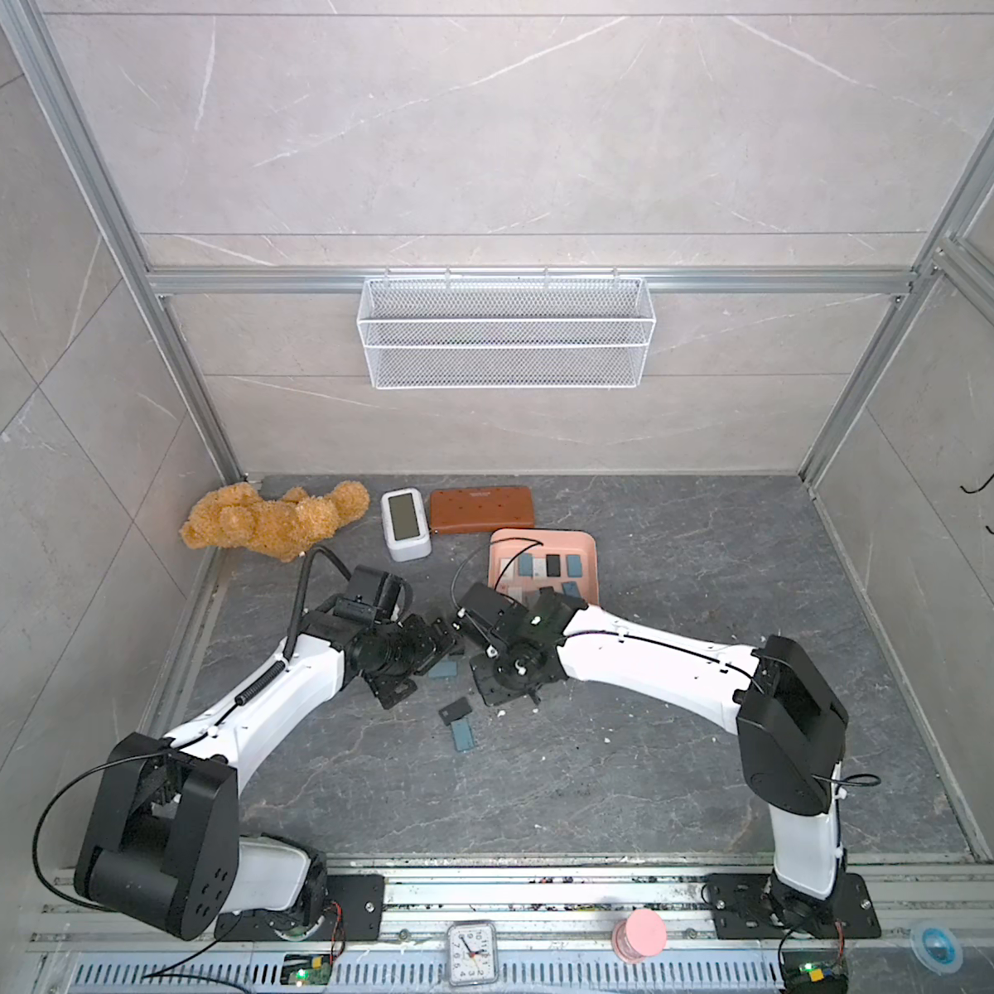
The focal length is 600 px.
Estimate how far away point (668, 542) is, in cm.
113.2
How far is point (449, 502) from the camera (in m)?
1.160
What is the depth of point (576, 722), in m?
0.912
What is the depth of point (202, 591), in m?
1.119
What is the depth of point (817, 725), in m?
0.512
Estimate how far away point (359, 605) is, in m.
0.694
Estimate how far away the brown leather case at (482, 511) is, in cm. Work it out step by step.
Actual size ≈ 20.3 cm
Opposite edges: (428, 511), (535, 511)
Apparent size = 535 - 428 = 107 px
Distance = focal length · actual size / apparent size = 600 · 20.3 / 107 = 113.8 cm
